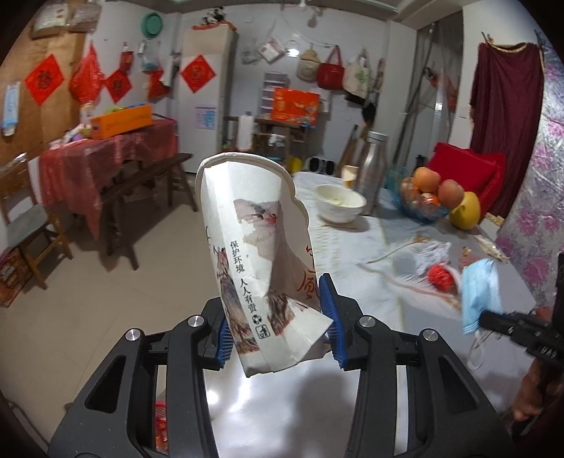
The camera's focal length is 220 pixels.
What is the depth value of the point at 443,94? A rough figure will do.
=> approximately 105cm
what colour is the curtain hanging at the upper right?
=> it's a dark red, kind of maroon.
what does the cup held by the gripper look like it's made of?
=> paper
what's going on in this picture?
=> a black gripper is holding a paper cup over a table in a cluttered room, with another gripper holding something pale blue off to the right.
